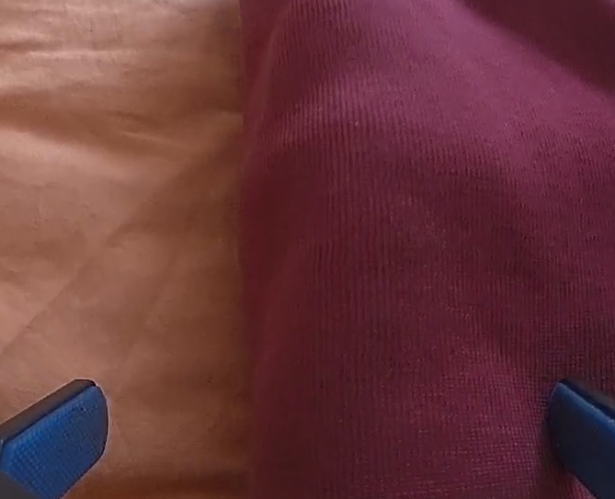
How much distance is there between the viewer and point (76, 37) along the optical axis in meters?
0.202

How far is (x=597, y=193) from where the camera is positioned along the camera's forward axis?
0.515 feet

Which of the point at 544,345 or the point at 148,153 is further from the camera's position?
the point at 148,153

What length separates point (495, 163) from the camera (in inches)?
5.87

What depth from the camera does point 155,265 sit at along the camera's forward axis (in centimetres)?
18.0

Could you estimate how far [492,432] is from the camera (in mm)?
133

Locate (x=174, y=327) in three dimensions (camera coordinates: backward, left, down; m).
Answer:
(-0.176, 0.034, 0.020)

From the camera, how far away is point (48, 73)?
0.195m

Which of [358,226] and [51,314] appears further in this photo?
[51,314]

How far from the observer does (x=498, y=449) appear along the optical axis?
132mm

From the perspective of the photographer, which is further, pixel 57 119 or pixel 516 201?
pixel 57 119

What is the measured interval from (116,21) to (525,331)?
0.155 metres

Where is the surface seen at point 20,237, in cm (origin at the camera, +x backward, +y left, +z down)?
(-17.5, 7.8, -0.3)

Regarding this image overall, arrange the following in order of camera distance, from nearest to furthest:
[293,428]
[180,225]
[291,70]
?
[293,428]
[291,70]
[180,225]

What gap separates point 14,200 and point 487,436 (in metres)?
0.136

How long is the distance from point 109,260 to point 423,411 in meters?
0.092

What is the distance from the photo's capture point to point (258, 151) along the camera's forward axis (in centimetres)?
16.2

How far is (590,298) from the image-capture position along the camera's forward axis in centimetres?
15.0

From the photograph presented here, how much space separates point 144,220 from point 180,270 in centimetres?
1.7

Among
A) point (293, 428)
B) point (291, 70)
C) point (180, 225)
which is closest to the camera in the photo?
point (293, 428)

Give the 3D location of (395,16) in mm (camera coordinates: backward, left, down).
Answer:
(-165, -22, -58)

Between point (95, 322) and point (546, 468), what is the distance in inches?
4.50
